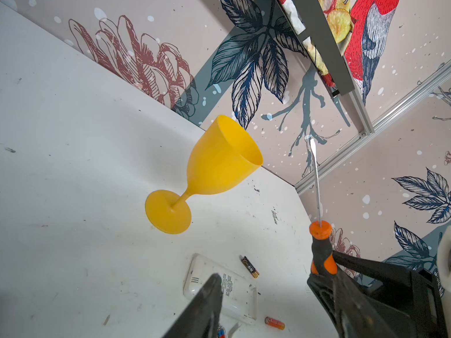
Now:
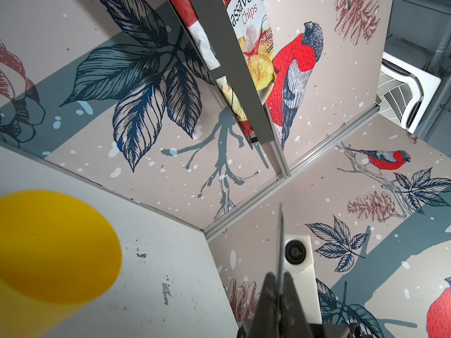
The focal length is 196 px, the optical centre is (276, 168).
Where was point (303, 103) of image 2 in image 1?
[386, 50]
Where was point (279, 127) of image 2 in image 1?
[360, 82]
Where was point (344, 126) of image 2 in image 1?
[443, 67]
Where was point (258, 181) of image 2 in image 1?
[340, 139]
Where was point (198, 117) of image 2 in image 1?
[286, 83]
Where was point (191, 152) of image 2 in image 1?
[282, 115]
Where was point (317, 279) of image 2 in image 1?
[406, 229]
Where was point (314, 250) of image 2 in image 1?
[403, 202]
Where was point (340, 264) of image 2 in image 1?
[434, 216]
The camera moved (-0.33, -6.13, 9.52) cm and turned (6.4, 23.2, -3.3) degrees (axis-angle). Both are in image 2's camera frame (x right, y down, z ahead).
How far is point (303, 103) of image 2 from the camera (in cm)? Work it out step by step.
In image 1: (386, 50)
Lens distortion: small, but non-square pixels can throw off triangulation
Depth by eye ≈ 68.7 cm
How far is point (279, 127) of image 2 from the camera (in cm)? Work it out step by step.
In image 1: (360, 82)
Lens distortion: small, but non-square pixels can throw off triangulation
Depth by eye ≈ 69.8 cm
